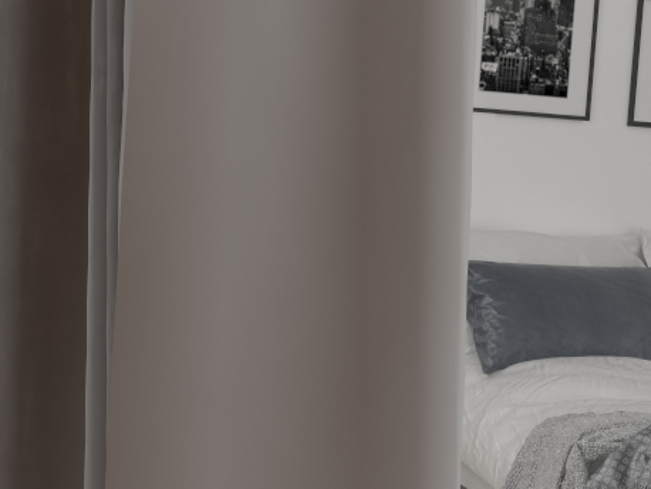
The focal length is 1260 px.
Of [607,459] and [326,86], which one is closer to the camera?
[326,86]

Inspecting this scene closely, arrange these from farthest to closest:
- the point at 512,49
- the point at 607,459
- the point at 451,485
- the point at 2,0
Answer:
the point at 512,49
the point at 607,459
the point at 2,0
the point at 451,485

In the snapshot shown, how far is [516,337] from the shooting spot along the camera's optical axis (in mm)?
3865

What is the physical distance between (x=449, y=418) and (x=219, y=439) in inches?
2.6

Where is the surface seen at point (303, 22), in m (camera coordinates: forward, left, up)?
(0.29, 0.00, 0.05)

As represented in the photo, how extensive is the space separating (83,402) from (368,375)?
0.42 m

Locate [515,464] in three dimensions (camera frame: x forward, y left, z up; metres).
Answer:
(3.22, -0.49, -0.57)

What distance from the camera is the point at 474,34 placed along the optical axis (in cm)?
32

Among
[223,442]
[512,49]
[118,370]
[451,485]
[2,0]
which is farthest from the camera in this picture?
[512,49]

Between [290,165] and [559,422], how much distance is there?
9.82ft

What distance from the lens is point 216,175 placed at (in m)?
0.27

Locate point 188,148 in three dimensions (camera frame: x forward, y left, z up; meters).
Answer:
(0.26, 0.03, 0.02)

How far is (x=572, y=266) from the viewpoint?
4.19 metres

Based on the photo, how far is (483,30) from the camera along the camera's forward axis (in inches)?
176

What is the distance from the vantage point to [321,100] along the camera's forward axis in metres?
0.29

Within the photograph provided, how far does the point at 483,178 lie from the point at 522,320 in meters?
0.78

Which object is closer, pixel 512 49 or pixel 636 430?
pixel 636 430

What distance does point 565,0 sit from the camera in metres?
4.55

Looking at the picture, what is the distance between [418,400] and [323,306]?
0.11ft

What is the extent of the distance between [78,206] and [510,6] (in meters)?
3.97

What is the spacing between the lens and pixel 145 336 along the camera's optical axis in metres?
0.26

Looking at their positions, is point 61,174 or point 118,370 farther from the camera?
point 61,174

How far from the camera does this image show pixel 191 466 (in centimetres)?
27
